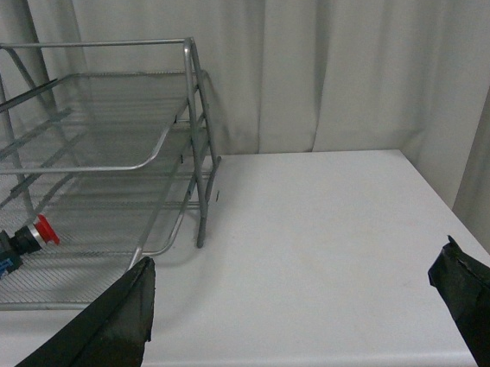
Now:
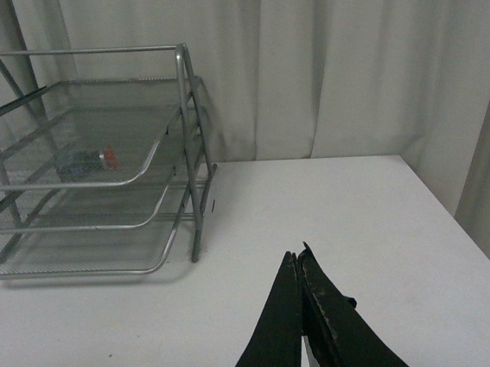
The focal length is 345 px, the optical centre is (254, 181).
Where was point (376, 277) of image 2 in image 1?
[373, 263]
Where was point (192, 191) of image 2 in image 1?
[198, 180]
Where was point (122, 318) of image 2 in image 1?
hidden
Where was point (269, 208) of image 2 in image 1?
[271, 198]
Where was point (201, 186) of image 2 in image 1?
[206, 177]
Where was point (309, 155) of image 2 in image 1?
[311, 149]
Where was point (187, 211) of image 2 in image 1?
[192, 199]
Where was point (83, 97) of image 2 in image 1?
[92, 89]
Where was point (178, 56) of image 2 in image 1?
[186, 49]
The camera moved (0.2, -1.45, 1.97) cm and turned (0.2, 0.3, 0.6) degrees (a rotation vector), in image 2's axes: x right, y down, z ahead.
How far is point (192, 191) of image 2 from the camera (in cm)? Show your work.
In image 1: (198, 180)
Lens distortion: small
With the camera's turn undone = (198, 180) rotated by (-0.2, -0.3, -0.6) degrees = (196, 182)
Parallax in y = 182 - 191 = -9 px, too small to triangulate
Depth ≈ 50.4 cm
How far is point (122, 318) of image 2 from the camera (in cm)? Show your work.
In image 1: hidden, so can't triangulate
Depth ≈ 40.3 cm
